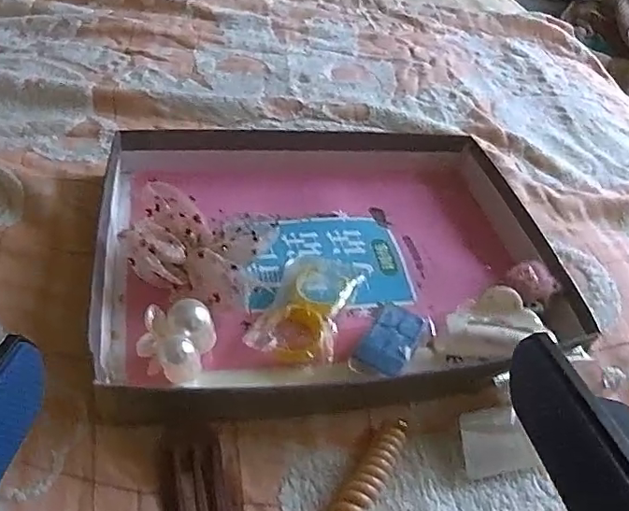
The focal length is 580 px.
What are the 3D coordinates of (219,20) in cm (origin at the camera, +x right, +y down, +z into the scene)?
(-11.5, -28.6, 65.4)

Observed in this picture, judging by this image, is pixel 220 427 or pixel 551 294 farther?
pixel 551 294

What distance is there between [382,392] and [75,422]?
0.539ft

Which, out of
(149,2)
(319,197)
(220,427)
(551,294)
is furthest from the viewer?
(149,2)

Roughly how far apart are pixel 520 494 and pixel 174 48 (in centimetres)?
53.9

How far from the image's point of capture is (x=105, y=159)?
17.11 inches

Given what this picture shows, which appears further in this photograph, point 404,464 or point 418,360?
point 418,360

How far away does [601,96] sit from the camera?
699 millimetres

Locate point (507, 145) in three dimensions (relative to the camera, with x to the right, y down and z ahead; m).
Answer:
(0.194, -0.106, 0.547)

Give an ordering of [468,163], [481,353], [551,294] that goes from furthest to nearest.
[468,163] → [551,294] → [481,353]

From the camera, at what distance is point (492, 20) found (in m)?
0.798

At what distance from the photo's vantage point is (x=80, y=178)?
410mm

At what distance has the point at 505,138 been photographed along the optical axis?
0.552 meters

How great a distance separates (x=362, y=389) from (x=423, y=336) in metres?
0.083

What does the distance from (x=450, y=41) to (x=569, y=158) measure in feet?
0.886

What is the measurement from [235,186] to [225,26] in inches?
12.16

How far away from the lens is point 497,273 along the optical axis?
0.412 m

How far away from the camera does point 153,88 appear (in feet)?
1.718

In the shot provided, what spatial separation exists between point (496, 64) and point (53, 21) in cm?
56.7

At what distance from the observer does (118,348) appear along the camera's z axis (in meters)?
0.316

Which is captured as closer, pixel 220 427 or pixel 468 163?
pixel 220 427

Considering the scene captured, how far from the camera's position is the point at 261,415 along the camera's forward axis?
29.9cm

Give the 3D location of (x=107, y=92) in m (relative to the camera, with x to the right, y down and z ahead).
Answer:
(-0.189, -0.146, 0.485)
